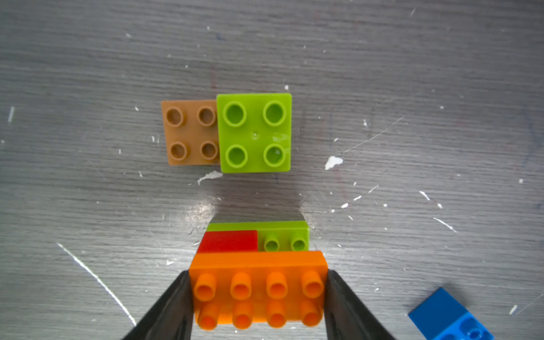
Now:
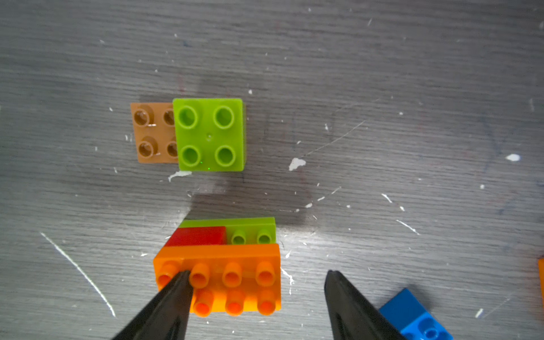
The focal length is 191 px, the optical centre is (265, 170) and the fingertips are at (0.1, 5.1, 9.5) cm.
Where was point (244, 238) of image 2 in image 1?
[278, 243]
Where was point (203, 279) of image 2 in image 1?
[246, 291]
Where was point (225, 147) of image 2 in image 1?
[274, 145]
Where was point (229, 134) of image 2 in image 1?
[278, 131]
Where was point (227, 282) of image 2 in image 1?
[272, 293]
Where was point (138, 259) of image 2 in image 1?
[163, 268]
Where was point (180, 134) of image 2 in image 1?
[224, 133]
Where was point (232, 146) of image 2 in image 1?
[281, 145]
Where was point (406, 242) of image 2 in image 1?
[443, 240]
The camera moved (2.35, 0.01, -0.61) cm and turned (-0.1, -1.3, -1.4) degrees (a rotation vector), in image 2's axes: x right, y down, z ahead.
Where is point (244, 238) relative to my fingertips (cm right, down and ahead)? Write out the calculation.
In image 1: (278, 243)
Lens distortion: small
Corrected for the turn = (278, 243) rotated by (0.1, 1.3, 1.4) degrees = (281, 243)
Parallax in x = 281 − 244 = 37 px
Pixels from centre = 281 − 265 = 16 px
Depth = (focal length × move right − pixels from centre × move ahead) ÷ parallax = (191 × 2.35 − 16 × (-0.61)) ÷ 37 = (448.85 − (-9.76)) ÷ 37 = 458.61 ÷ 37 = 12.4 cm
Right of the camera ≈ -1.3 cm
Down from the camera ≈ 4.1 cm
Offset = (right, down, depth) − fingertips = (-1.3, 4.1, 12.4) − (0.1, 5.1, 9.5) = (-1.4, -1.0, 2.9) cm
Between the fingers? no
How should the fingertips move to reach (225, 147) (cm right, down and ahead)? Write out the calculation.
In image 1: (274, 145)
Lens distortion: small
Corrected for the turn = (274, 145) rotated by (0.1, 1.3, 1.4) degrees = (279, 145)
Parallax in x = 279 − 225 = 54 px
Pixels from centre = 279 − 265 = 14 px
Depth = (focal length × move right − pixels from centre × move ahead) ÷ parallax = (191 × 2.35 − 14 × (-0.61)) ÷ 54 = (448.85 − (-8.54)) ÷ 54 = 457.39 ÷ 54 = 8.5 cm
Right of the camera = (x − centre x) × depth ÷ focal length = (225 − 265) × 8.5 ÷ 191 = -1.8 cm
Down from the camera = (y − centre y) × depth ÷ focal length = (147 − 170) × 8.5 ÷ 191 = -1.0 cm
Offset = (right, down, depth) − fingertips = (-1.8, -1.0, 8.5) − (0.1, 5.1, 9.5) = (-1.9, -6.1, -1.0) cm
Between the fingers? no
